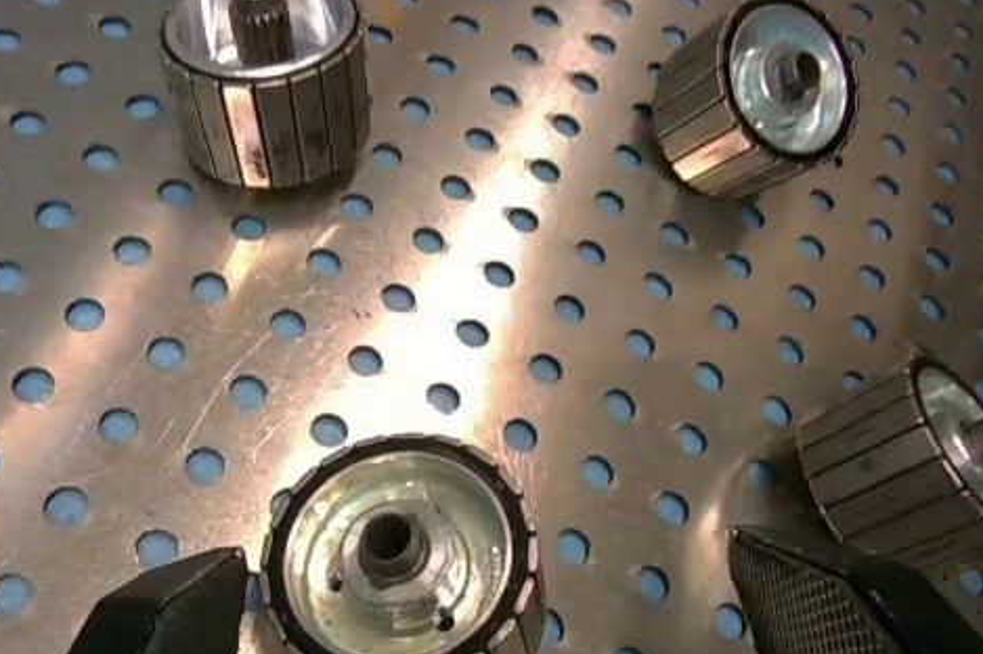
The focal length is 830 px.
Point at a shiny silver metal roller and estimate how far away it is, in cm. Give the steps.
Location: (265, 42)
Edge pixels: (170, 83), (363, 72)
Apparent span = sqrt((363 - 170)^2 + (83 - 72)^2) = 193 px
True span: about 3.6 cm
Depth = focal length * true span / apparent span = 830 * 3.6 / 193 = 15.5 cm
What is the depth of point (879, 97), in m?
0.224
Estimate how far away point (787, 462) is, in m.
0.163
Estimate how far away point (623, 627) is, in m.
0.140
